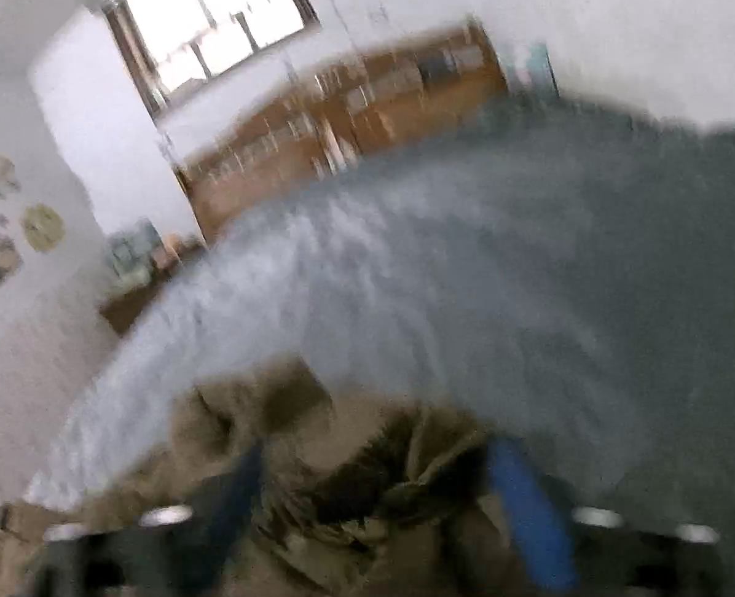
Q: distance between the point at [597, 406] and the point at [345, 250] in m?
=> Straight line: 0.644 meters.
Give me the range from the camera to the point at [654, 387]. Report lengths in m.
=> Close to 0.212 meters.
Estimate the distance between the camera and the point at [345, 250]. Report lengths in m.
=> Its depth is about 0.810 meters.
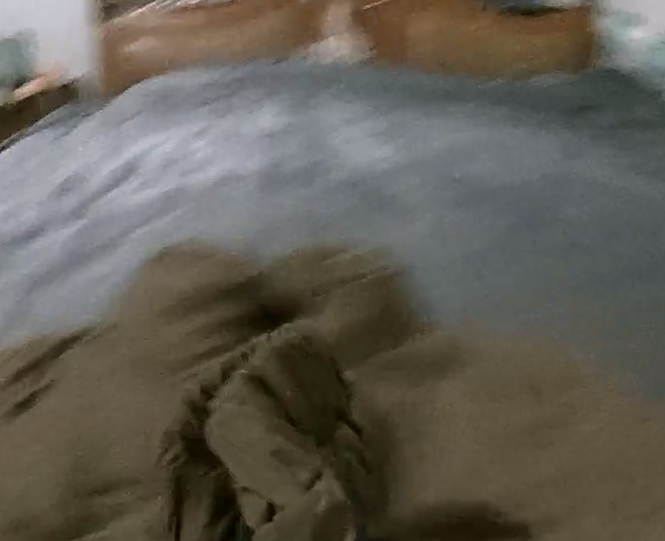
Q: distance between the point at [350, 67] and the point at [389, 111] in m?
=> Straight line: 0.433 meters.
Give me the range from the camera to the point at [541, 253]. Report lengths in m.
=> Close to 0.517 meters.
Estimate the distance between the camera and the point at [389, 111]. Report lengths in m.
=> Its depth is about 1.128 meters.
